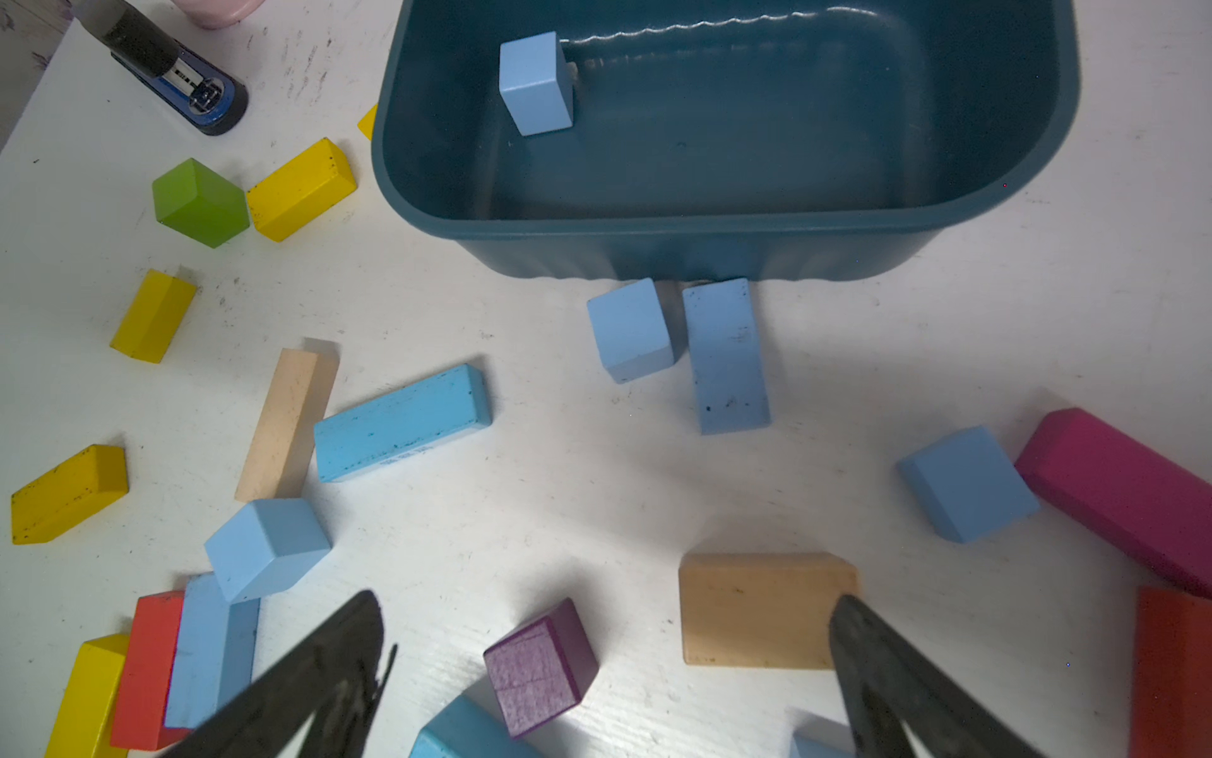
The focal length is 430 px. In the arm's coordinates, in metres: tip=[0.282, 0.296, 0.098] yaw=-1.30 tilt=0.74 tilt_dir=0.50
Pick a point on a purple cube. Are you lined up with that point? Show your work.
Purple cube: pixel (540, 664)
Spot straight below the gripper: (653, 562)
Error right in the image: about -0.038 m
Error up in the image: about -0.031 m
Image right, in the arm's axes = (cos(yaw), sin(yaw)) = (cos(-1.30), sin(-1.30)) = (0.267, -0.964)
Image up, in the arm's axes = (-sin(yaw), cos(yaw)) = (0.964, 0.267)
Move = error right * image right + error up * image up = -0.038 * (0.267, -0.964) + (-0.031) * (0.964, 0.267) = (-0.040, 0.028) m
Target = tip + move = (0.282, 0.296) + (-0.040, 0.028) = (0.242, 0.324) m
Length of the move = sqrt((-0.040)^2 + 0.028^2) = 0.049 m
Lined up (within 0.02 m)? 0.049 >= 0.02, so no
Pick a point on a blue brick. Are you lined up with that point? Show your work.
Blue brick: pixel (398, 424)
Spot straight below the gripper: (653, 562)
Error right in the image: about -0.119 m
Error up in the image: about 0.054 m
Image right, in the arm's axes = (cos(yaw), sin(yaw)) = (cos(-1.30), sin(-1.30)) = (0.267, -0.964)
Image up, in the arm's axes = (-sin(yaw), cos(yaw)) = (0.964, 0.267)
Move = error right * image right + error up * image up = -0.119 * (0.267, -0.964) + 0.054 * (0.964, 0.267) = (0.020, 0.129) m
Target = tip + move = (0.282, 0.296) + (0.020, 0.129) = (0.302, 0.425) m
Length of the move = sqrt(0.020^2 + 0.129^2) = 0.131 m
Lined up (within 0.02 m)? 0.131 >= 0.02, so no
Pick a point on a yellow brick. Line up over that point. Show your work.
Yellow brick: pixel (313, 182)
Spot straight below the gripper: (653, 562)
Error right in the image: about -0.194 m
Error up in the image: about 0.188 m
Image right, in the arm's axes = (cos(yaw), sin(yaw)) = (cos(-1.30), sin(-1.30)) = (0.267, -0.964)
Image up, in the arm's axes = (-sin(yaw), cos(yaw)) = (0.964, 0.267)
Move = error right * image right + error up * image up = -0.194 * (0.267, -0.964) + 0.188 * (0.964, 0.267) = (0.129, 0.237) m
Target = tip + move = (0.282, 0.296) + (0.129, 0.237) = (0.411, 0.533) m
Length of the move = sqrt(0.129^2 + 0.237^2) = 0.270 m
Lined up already (within 0.02 m)? 0.270 >= 0.02, so no
